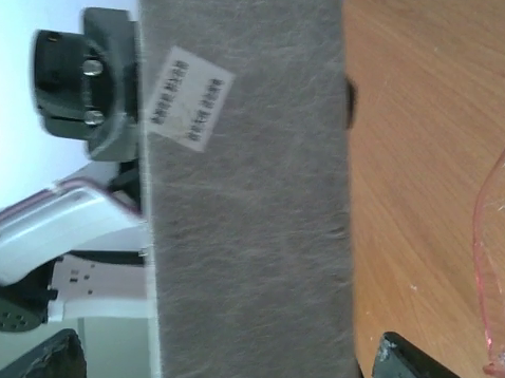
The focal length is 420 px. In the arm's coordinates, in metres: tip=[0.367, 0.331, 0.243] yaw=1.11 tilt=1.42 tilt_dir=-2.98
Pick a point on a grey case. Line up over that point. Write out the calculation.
Grey case: at (249, 256)
Spot straight below the gripper: right of the image
Gap right in the image ≈ -0.018 m
Gap up in the image ≈ 0.028 m
Image right, in the arm's axes = (cos(yaw), sin(yaw)) = (cos(1.11), sin(1.11)) = (0.445, 0.896)
Image up, in the arm's axes = (-sin(yaw), cos(yaw)) = (-0.896, 0.445)
Move = gap right × image right + gap up × image up = -0.018 × (0.445, 0.896) + 0.028 × (-0.896, 0.445) = (-0.033, -0.004) m
Goal = tip + move = (0.367, 0.331) + (-0.033, -0.004) = (0.334, 0.327) m
Length of the move = √((-0.033)² + (-0.004)²) = 0.033 m
Lined up before moving (within 0.02 m)? 0.033 ≥ 0.02, so no
